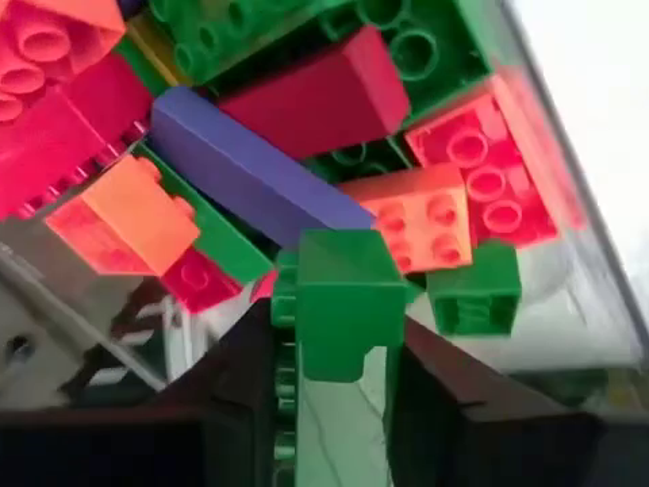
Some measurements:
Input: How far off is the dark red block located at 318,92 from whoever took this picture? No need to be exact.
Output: It's roughly 0.11m from the lens.
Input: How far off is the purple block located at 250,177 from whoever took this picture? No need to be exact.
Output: It's roughly 0.13m from the lens.
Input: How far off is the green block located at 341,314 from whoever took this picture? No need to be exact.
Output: It's roughly 0.08m from the lens.
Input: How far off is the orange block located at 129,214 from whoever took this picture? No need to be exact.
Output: It's roughly 0.12m from the lens.
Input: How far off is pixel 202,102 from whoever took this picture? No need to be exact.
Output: It's roughly 0.13m from the lens.
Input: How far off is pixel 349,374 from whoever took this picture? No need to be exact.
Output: It's roughly 0.09m from the lens.
